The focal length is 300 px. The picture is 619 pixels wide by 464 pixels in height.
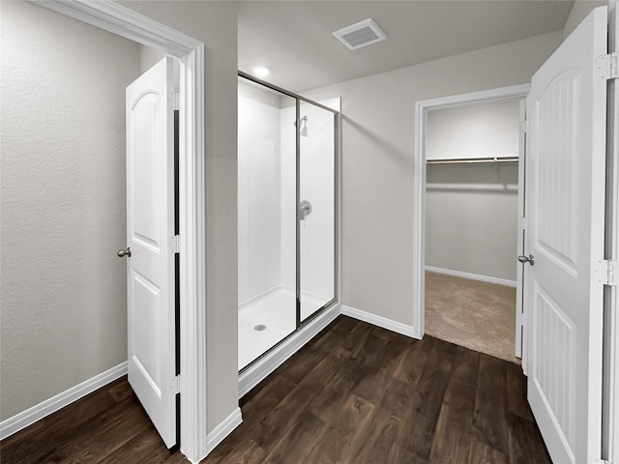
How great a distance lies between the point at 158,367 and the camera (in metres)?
1.65

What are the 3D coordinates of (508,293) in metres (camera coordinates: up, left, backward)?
(-0.79, -2.55, -3.88)

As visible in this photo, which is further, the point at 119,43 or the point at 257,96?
the point at 257,96

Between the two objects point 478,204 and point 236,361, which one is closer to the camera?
point 236,361

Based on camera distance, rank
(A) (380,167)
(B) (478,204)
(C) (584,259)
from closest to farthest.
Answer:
(C) (584,259)
(A) (380,167)
(B) (478,204)

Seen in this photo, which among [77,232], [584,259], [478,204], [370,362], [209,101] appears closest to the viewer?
[584,259]

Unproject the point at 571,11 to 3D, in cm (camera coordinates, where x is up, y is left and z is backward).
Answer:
(130, -154, -177)

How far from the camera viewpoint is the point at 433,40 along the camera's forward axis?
2.16 metres

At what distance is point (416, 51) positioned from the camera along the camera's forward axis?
7.72 feet

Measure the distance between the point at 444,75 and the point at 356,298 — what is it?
7.15 ft

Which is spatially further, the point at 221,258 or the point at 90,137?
the point at 90,137

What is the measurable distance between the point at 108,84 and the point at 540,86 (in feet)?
8.60

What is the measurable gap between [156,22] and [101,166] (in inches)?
45.0

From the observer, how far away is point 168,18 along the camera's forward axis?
4.31 ft

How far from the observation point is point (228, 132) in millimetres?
1603

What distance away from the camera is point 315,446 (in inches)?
63.7

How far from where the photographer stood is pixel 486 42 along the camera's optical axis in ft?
7.22

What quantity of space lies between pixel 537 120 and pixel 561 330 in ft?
3.70

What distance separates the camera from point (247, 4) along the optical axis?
1.73m

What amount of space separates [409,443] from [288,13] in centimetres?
257

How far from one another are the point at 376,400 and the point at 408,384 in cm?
31

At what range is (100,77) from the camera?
196 centimetres

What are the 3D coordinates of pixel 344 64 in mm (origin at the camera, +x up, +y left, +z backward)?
(1440, -303, -2594)
